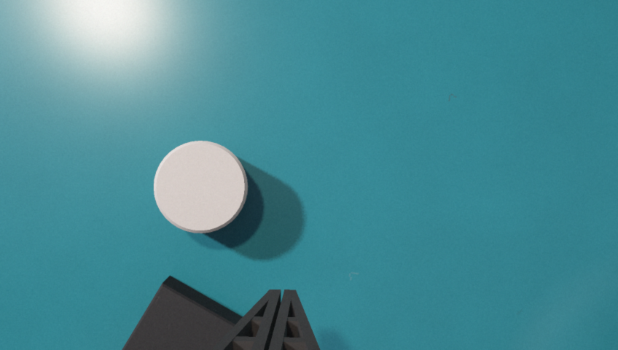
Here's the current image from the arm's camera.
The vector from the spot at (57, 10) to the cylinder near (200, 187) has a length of 9.9 cm.
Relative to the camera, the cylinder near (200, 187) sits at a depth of 20.2 cm.
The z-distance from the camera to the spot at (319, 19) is 23.2 cm.
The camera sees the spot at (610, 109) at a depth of 24.5 cm.
